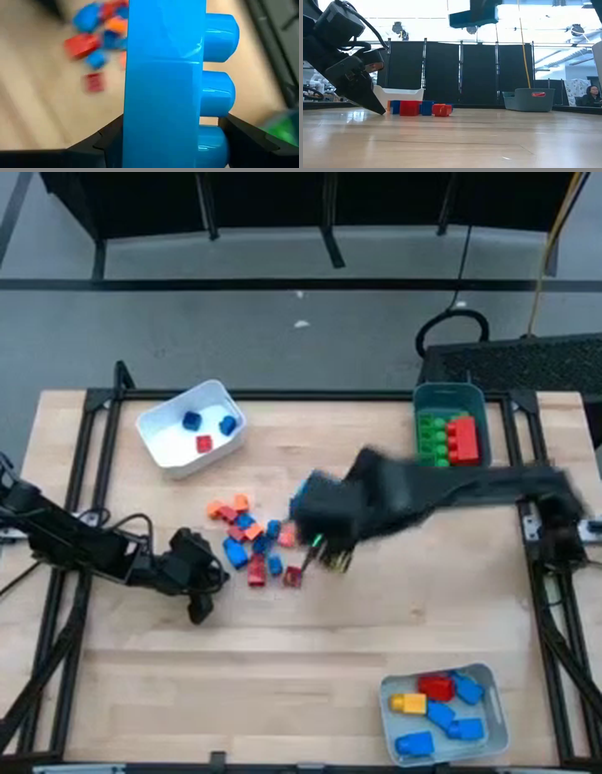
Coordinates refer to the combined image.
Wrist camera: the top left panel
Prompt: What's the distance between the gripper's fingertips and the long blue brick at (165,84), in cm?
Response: The gap is 4 centimeters.

